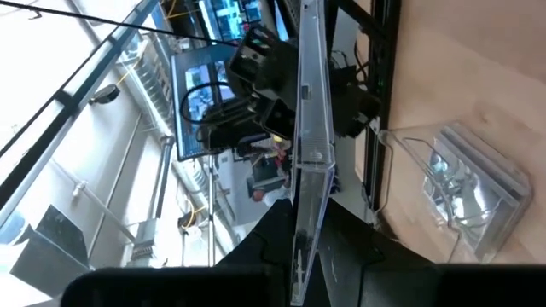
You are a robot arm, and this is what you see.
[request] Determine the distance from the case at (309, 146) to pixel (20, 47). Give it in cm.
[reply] 288.3 centimeters
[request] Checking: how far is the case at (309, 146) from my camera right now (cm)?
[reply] 7.6 centimeters
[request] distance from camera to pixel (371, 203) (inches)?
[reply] 31.5 inches
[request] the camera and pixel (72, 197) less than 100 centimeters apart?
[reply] no
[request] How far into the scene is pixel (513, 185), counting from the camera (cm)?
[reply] 31.5 centimeters
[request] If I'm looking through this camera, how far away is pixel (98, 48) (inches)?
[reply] 86.2 inches
